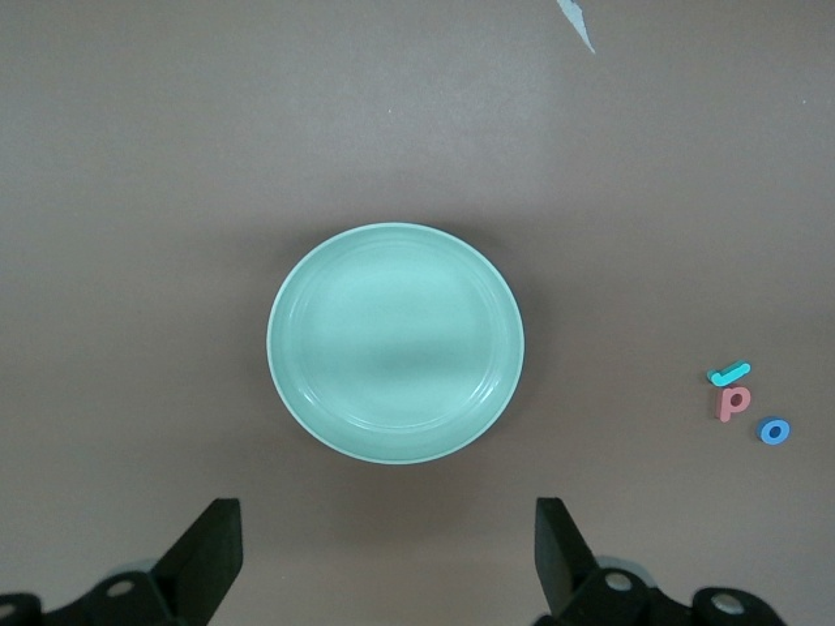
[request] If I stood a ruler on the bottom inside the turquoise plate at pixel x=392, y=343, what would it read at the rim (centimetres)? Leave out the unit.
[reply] 2
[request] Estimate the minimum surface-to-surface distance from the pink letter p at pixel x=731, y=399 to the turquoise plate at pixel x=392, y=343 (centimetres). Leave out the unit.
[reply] 18
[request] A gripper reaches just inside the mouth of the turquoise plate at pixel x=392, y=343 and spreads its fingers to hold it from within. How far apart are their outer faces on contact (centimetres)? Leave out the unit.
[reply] 19
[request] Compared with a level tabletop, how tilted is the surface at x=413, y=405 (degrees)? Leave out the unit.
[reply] 5
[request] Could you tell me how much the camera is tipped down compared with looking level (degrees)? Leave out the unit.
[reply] 74
